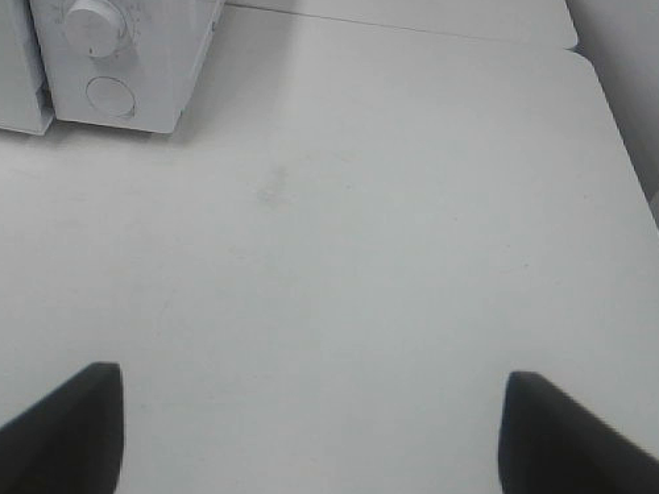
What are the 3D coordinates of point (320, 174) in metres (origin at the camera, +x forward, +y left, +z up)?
(0.520, 0.007, 0.057)

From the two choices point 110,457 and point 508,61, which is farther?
point 508,61

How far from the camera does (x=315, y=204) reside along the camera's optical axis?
0.497 metres

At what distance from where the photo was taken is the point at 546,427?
105mm

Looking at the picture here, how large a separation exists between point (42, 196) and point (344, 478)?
294 mm

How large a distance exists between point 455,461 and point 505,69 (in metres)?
0.416

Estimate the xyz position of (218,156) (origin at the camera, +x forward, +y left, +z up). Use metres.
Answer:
(0.523, 0.089, 0.073)

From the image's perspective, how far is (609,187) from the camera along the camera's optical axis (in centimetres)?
54.5

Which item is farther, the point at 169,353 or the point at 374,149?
the point at 374,149

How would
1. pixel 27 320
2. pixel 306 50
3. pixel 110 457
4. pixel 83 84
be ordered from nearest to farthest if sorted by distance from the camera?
pixel 110 457 < pixel 27 320 < pixel 83 84 < pixel 306 50

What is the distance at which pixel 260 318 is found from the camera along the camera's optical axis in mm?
422

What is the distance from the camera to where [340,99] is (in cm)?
58.8

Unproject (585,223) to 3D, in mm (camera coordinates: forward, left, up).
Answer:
(513, -198, 18)

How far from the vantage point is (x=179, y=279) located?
1.433ft

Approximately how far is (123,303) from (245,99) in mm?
234

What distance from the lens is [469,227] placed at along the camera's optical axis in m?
0.497

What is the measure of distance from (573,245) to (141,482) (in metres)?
0.341

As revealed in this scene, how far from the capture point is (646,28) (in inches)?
25.68

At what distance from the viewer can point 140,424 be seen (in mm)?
366

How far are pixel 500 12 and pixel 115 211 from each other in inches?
18.77

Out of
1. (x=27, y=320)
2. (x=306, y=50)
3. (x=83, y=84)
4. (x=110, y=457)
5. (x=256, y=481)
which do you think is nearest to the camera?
(x=110, y=457)

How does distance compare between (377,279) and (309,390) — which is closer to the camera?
(309,390)

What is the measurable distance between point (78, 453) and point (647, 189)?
654 millimetres
